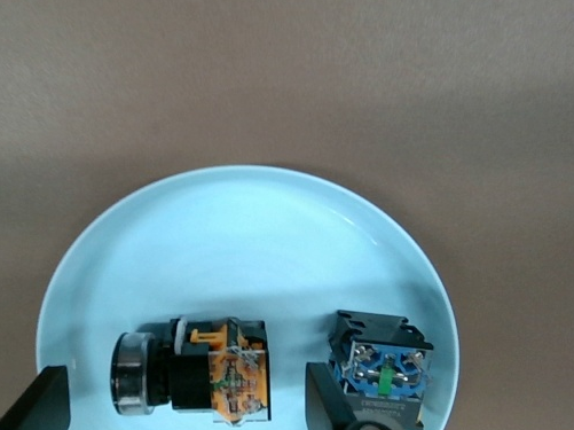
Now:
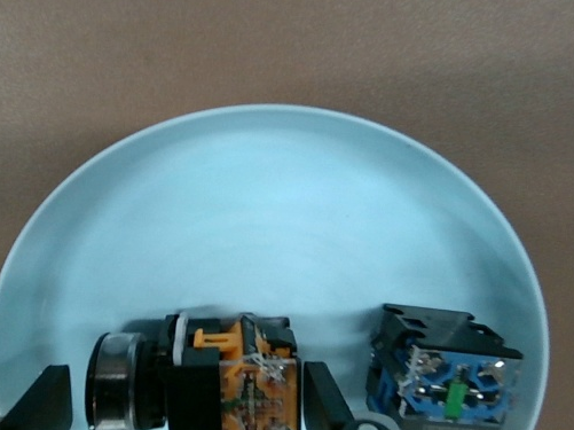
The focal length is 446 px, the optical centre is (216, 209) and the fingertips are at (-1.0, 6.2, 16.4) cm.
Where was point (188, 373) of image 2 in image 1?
[185, 361]
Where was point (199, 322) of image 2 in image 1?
[196, 324]
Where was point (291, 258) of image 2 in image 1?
[265, 275]
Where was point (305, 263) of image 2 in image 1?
[277, 279]
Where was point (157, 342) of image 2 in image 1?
[163, 338]
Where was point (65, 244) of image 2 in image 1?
[95, 264]
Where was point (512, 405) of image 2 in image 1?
[429, 385]
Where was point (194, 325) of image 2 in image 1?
[191, 326]
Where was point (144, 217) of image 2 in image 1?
[155, 243]
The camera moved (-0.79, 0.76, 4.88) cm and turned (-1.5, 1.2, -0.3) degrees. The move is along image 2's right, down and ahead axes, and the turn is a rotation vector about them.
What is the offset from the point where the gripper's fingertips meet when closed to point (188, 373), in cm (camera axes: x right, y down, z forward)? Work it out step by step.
Same point in image 1: (185, 361)
Lens distortion: small
Corrected for the turn = (185, 361) rotated by (1.5, -1.2, 0.3) degrees = (175, 348)
Parallax in y = 348 - 373 = -25 px
Pixels from centre = 348 - 209 = 139 px
Depth = (focal length · move down - pixels from centre · move ahead) / parallax = (446 · 0.76 - 139 · 4.88) / (-25) = (338.96 - 678.32) / (-25) = -339.36 / (-25) = 13.6 cm
Right of the camera = (x - centre x) · depth / focal length = (188 - 216) · 13.6 / 446 = -0.9 cm
Down from the camera = (y - centre y) · depth / focal length = (373 - 209) · 13.6 / 446 = 5.0 cm
From the fingertips = (right, down, depth) - fingertips = (-0.9, 5.0, 13.6) - (-1.0, 6.2, 16.4) = (0.1, -1.2, -2.8) cm
Between the fingers? maybe
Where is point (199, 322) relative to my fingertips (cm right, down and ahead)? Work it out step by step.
Same point in image 1: (196, 324)
Lens distortion: small
Corrected for the turn = (196, 324) rotated by (1.5, -1.2, 0.3) degrees = (186, 312)
Parallax in x = 186 - 199 = -13 px
Pixels from centre = 186 - 216 = -30 px
Depth = (focal length · move right - pixels from centre · move ahead) / parallax = (446 · (-0.79) - (-30) · 4.88) / (-13) = (-352.34 - (-146.4)) / (-13) = -205.94 / (-13) = 15.8 cm
Right of the camera = (x - centre x) · depth / focal length = (199 - 216) · 15.8 / 446 = -0.6 cm
Down from the camera = (y - centre y) · depth / focal length = (322 - 209) · 15.8 / 446 = 4.0 cm
From the fingertips = (right, down, depth) - fingertips = (-0.6, 4.0, 15.8) - (-1.0, 6.2, 16.4) = (0.4, -2.2, -0.6) cm
Between the fingers? no
